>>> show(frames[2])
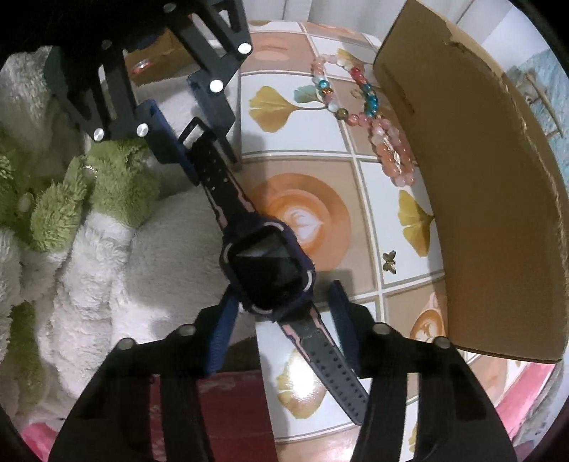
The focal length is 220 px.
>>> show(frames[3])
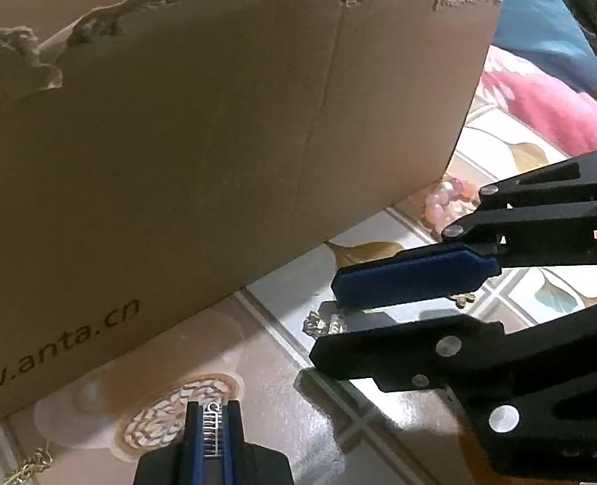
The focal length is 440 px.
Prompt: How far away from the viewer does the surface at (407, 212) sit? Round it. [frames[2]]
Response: Roughly 0.14 m.

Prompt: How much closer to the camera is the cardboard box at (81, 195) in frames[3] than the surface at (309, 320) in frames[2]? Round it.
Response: 0.02 m.

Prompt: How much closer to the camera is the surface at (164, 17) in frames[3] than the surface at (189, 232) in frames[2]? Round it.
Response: 0.07 m.

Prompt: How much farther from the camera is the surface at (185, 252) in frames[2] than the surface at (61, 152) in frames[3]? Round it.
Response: 0.07 m.

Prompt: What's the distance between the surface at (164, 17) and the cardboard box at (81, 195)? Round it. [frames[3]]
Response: Roughly 0.04 m.

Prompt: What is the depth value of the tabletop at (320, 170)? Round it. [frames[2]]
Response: Roughly 0.14 m.

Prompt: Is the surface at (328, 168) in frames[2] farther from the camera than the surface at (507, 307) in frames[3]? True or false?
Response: False.

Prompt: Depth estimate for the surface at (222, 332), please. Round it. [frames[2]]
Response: Roughly 0.08 m.

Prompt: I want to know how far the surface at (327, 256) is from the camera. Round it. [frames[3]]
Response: Roughly 0.19 m.

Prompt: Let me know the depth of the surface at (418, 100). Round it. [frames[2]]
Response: Roughly 0.12 m.

